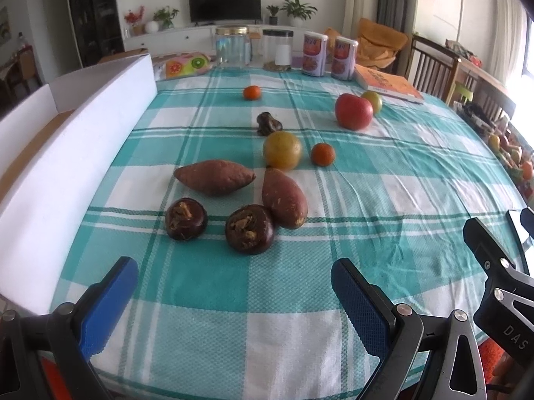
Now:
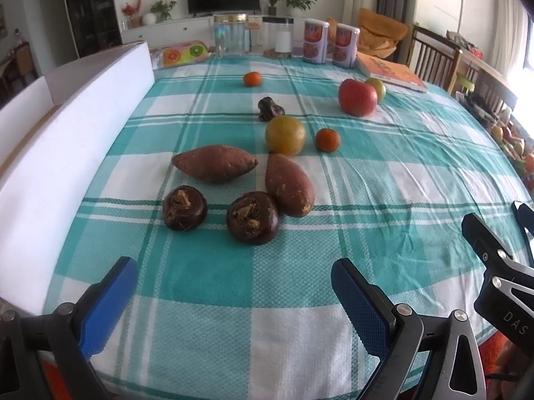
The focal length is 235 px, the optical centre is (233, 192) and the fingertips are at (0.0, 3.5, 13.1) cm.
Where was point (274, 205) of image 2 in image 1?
[269, 218]
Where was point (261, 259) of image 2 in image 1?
[257, 268]
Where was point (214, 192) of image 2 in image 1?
[214, 204]
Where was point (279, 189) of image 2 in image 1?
[274, 203]
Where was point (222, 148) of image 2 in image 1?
[221, 163]
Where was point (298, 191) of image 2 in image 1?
[292, 205]
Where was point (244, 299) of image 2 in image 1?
[240, 304]
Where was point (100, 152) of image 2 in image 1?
[105, 163]
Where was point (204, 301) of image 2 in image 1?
[203, 306]
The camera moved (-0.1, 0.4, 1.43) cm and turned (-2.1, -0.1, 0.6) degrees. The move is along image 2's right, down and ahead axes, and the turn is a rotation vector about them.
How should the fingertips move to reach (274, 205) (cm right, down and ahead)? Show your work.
Match in image 1: (269, 218)
Lens distortion: small
With the camera's turn undone = (269, 218) rotated by (2.1, 0.1, -0.6) degrees = (270, 209)
Parallax in x = 270 - 274 = -4 px, too small to triangulate
Depth ≈ 18.6 cm
Right of the camera = (x - centre x) × depth / focal length = (274 - 233) × 18.6 / 235 = 3.2 cm
Down from the camera = (y - centre y) × depth / focal length = (205 - 192) × 18.6 / 235 = 1.0 cm
Offset = (right, down, depth) - fingertips = (3.2, 1.0, 18.6) - (0.0, 3.5, 13.1) = (3.2, -2.5, 5.5) cm
Is that point where the fingertips would close? no
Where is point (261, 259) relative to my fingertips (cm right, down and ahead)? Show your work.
Match in image 1: (257, 268)
Lens distortion: small
With the camera's turn undone = (257, 268) rotated by (2.1, 0.1, -0.6) degrees = (258, 258)
Parallax in x = 258 - 261 = -3 px, too small to triangulate
Depth ≈ 18.5 cm
Right of the camera ≈ 2.3 cm
Down from the camera ≈ 5.5 cm
Offset = (right, down, depth) - fingertips = (2.3, 5.5, 18.5) - (0.0, 3.5, 13.1) = (2.3, 2.0, 5.4) cm
Is that point where the fingertips would close? no
